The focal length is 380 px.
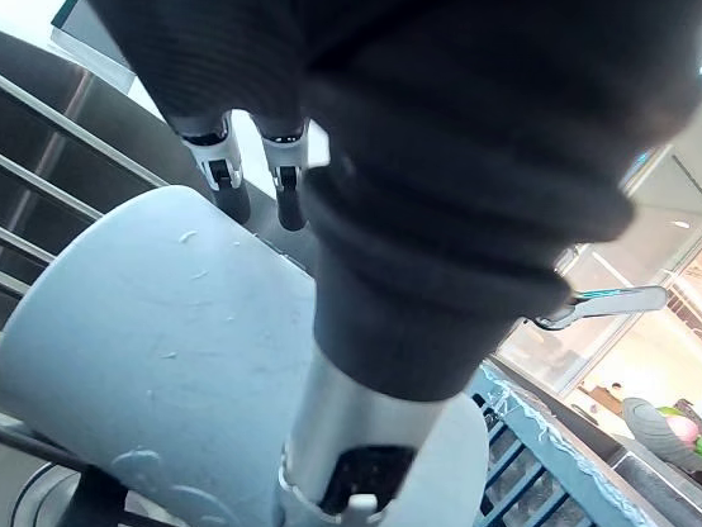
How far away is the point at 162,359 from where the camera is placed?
0.306 feet

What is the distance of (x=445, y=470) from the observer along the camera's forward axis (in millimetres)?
116

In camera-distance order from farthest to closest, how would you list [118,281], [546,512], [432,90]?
1. [546,512]
2. [118,281]
3. [432,90]

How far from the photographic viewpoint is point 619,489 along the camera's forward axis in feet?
0.65

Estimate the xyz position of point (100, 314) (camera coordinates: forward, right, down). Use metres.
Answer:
(0.090, -0.058, 0.012)

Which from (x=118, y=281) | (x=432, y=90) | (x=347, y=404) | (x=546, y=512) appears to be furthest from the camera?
(x=546, y=512)

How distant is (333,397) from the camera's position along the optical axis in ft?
0.23

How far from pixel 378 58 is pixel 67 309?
0.09m

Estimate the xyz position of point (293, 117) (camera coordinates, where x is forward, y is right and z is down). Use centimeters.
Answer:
(9.9, -1.5, -3.8)

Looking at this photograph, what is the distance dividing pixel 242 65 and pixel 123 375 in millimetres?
75

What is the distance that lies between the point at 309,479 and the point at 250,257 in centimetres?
5.9

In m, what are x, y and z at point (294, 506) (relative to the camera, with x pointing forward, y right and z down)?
(0.082, -0.012, 0.051)

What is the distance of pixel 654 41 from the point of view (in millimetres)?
48

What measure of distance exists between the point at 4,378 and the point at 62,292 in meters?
0.03

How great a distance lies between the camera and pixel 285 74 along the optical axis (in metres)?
0.07

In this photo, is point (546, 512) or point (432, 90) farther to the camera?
point (546, 512)

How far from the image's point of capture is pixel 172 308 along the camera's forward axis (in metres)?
0.09

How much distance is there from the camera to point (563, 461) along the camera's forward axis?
8.65 inches

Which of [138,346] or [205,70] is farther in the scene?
[138,346]

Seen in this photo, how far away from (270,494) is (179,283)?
57 millimetres

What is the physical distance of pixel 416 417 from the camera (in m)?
0.07

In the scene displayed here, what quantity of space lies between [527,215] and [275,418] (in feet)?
0.24

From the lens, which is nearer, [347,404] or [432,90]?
[432,90]
